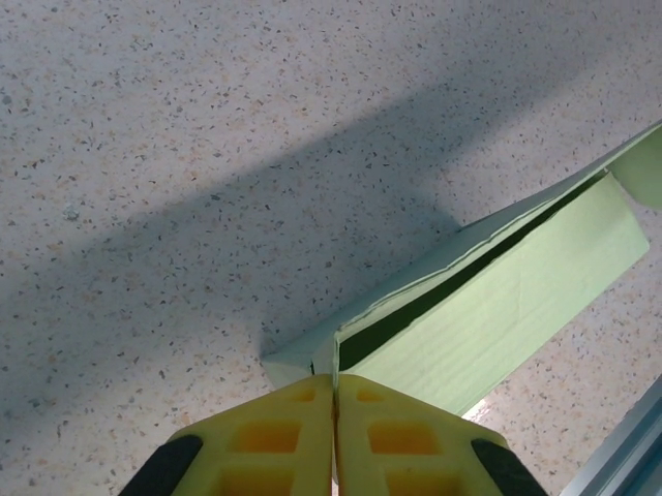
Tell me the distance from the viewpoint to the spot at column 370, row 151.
Depth: 26 cm.

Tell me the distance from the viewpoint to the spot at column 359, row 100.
Depth: 27 cm.

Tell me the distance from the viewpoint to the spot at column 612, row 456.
Depth: 25 cm.

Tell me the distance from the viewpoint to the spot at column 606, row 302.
Depth: 28 cm.

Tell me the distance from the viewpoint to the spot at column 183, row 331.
Depth: 21 cm.

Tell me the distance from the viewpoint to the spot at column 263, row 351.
Depth: 21 cm.

